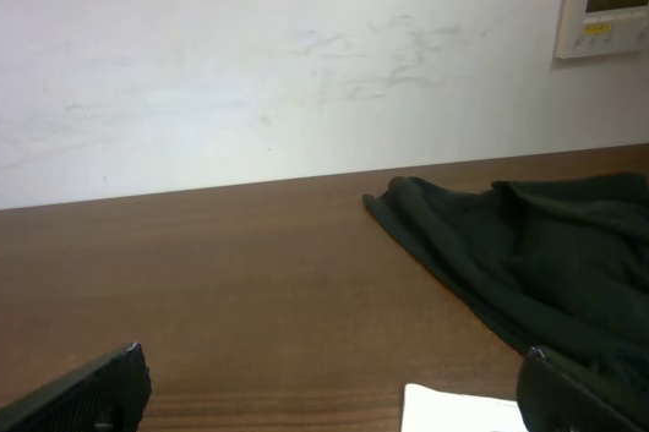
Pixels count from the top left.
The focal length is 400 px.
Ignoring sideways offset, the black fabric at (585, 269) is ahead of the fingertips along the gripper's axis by nineteen centimetres.
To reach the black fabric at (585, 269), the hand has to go right.
